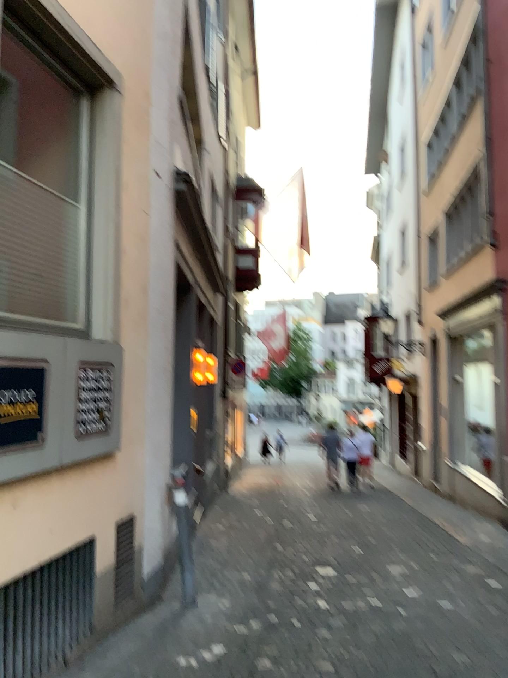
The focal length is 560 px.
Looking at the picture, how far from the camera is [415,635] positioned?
3.84m

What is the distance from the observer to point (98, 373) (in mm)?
3414

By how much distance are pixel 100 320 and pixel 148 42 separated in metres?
2.24

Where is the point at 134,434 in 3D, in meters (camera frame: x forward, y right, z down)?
(4.03, -0.85, 0.73)

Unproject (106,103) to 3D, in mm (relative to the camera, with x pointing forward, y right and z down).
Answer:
(3834, -1001, -1552)

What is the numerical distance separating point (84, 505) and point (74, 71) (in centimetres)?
272

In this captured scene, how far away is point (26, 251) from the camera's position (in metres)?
3.11

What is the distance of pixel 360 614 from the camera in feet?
13.8

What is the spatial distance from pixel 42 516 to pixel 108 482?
70 centimetres

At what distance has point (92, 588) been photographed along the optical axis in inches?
135

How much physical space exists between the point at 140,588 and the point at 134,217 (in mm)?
2691

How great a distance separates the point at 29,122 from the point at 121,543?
9.68ft

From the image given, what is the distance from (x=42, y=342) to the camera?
2.95 m

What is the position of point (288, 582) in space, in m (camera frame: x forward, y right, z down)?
(4.80, 0.30, 2.14)

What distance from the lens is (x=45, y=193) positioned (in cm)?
330

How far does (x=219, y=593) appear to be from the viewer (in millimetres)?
4570

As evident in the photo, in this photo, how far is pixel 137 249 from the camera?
4.17 metres
